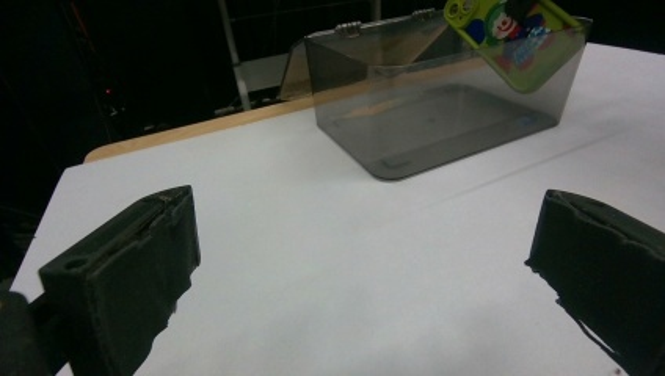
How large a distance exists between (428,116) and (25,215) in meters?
1.427

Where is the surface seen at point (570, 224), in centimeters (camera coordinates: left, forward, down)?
(-5.4, 7.6, 0.8)

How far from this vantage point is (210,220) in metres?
0.275

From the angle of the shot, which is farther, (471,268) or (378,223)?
(378,223)

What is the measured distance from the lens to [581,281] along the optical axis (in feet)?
0.246

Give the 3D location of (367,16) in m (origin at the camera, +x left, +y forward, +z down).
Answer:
(-0.182, 1.754, -0.891)

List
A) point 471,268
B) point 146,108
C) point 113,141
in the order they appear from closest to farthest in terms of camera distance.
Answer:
point 471,268
point 113,141
point 146,108

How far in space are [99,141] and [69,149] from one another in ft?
0.330

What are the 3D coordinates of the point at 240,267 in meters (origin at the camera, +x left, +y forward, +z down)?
(0.062, 0.231, 0.053)

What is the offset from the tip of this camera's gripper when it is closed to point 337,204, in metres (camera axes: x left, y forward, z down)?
(0.005, 0.163, 0.005)

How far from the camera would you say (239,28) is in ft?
5.107

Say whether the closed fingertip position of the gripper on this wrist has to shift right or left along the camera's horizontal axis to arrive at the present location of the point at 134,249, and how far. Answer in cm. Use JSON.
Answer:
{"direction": "left", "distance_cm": 4.7}

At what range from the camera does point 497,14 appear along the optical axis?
358 millimetres

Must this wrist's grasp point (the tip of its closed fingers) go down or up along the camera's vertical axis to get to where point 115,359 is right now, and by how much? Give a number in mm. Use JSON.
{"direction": "down", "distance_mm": 23}

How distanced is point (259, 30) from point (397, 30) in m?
1.383

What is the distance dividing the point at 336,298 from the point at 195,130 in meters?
0.351

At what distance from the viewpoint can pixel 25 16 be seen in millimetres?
1070

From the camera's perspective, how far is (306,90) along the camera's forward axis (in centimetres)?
47.1

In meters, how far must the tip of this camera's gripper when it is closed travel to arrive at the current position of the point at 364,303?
0.104

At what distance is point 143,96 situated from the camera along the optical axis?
176.0cm

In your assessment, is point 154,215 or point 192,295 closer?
point 154,215

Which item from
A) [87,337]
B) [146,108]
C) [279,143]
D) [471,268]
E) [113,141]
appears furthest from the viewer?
[146,108]

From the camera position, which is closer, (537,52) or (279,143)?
(537,52)

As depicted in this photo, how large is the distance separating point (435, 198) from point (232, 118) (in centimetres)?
33.1

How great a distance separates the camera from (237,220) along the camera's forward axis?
0.893 feet

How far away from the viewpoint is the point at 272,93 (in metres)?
1.760

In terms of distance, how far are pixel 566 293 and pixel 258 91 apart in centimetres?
176.3
